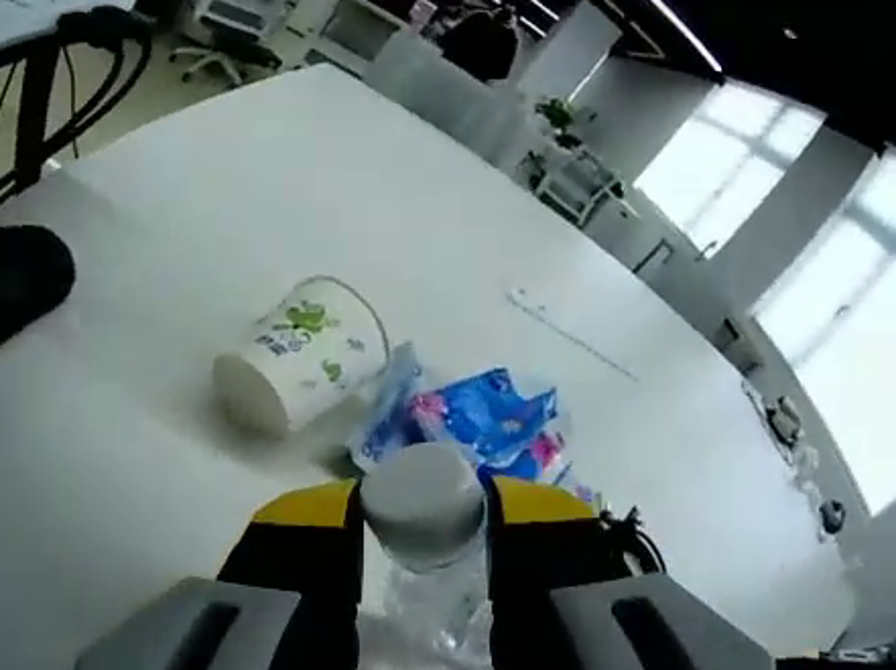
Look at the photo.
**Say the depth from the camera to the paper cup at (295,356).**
Roughly 19.3cm from the viewpoint.

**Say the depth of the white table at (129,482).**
Roughly 14.7cm from the viewpoint.

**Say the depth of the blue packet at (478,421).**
Roughly 27.9cm from the viewpoint.

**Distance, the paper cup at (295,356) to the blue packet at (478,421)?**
I'd say 14.1cm.

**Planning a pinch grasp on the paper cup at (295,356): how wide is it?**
5.5cm

